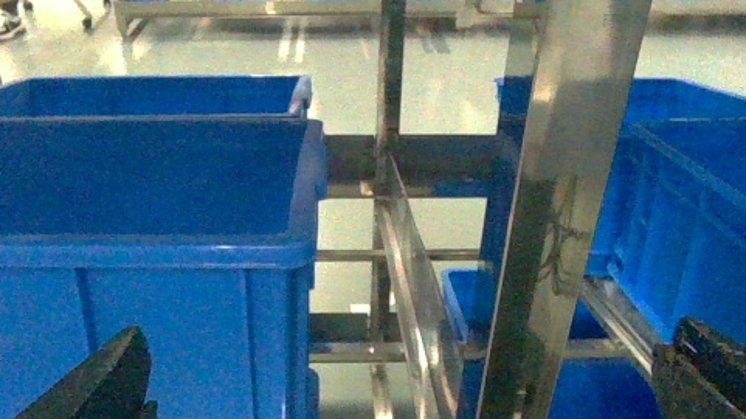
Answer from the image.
How far in the gripper's pointing direction does the blue box near x=36, y=286 lie beyond the fingertips in cm?
22.3 cm
Left of the end effector or right of it, where's the blue box near x=36, y=286?
left
